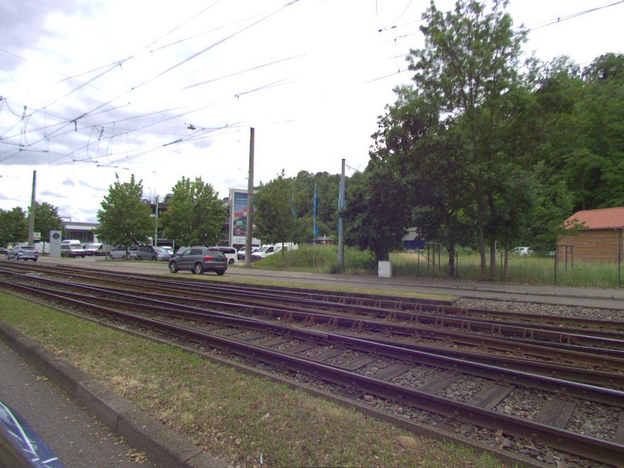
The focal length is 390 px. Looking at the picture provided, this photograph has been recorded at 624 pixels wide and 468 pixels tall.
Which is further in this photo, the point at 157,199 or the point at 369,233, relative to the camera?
the point at 157,199

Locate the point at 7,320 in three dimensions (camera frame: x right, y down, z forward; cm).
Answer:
(-542, 150, 717)

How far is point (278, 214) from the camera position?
3054cm

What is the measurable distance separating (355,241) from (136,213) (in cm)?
3079

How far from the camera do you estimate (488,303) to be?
435 inches

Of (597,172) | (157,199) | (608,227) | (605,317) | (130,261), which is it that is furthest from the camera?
(157,199)

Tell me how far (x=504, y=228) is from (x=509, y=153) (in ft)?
12.6

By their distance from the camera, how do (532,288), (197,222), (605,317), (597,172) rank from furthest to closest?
(597,172), (197,222), (532,288), (605,317)

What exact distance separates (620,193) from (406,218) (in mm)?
37466

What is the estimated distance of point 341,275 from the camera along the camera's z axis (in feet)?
85.3

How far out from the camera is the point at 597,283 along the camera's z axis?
58.7 ft

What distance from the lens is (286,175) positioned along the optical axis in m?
31.8

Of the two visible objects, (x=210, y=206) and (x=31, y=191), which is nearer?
(x=210, y=206)

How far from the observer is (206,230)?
3747 centimetres

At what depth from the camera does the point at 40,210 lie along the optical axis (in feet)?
196

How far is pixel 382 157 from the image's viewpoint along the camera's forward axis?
2278cm

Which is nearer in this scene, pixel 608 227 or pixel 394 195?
pixel 394 195

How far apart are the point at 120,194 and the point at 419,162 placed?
37.7m

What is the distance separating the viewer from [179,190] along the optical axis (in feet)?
125

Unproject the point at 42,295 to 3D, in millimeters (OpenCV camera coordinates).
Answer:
(-8221, 1830, 12229)

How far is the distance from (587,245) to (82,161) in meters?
35.6

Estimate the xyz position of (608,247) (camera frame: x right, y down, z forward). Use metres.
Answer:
(22.75, 0.98, 28.98)

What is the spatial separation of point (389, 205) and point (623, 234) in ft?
62.8
